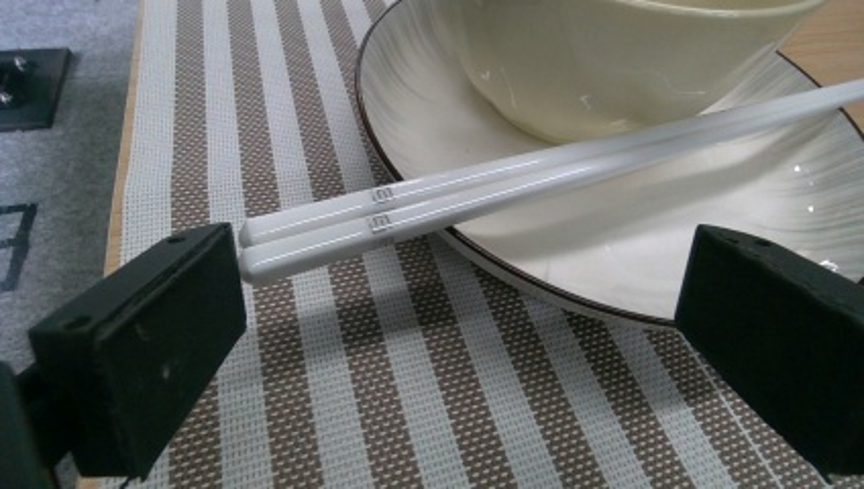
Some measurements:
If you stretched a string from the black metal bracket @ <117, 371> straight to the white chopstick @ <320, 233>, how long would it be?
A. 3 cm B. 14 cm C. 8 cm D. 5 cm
D. 5 cm
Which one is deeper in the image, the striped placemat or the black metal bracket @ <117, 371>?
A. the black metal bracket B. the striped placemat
B. the striped placemat
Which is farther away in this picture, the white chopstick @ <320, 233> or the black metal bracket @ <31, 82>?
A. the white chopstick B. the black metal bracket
B. the black metal bracket
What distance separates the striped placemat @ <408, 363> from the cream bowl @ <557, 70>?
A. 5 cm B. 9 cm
B. 9 cm
